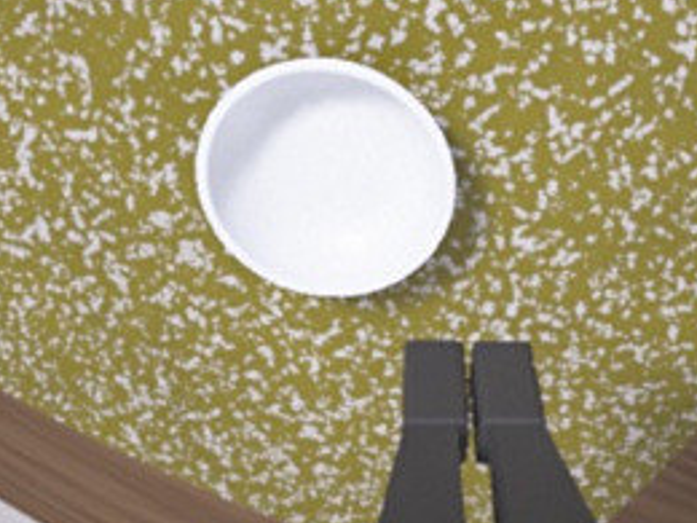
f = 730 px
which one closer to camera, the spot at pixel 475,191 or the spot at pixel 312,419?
Pretty sure it's the spot at pixel 475,191.
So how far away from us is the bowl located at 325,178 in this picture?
I'd estimate 241 millimetres.
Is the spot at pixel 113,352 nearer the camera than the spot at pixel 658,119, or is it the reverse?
I'd say the spot at pixel 658,119.
